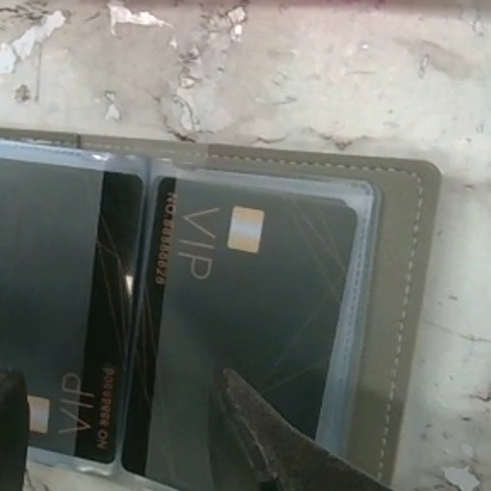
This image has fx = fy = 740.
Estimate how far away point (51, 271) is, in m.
0.21
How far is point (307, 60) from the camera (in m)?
0.19
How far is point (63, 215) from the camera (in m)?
0.21
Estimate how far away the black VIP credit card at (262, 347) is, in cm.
19.9
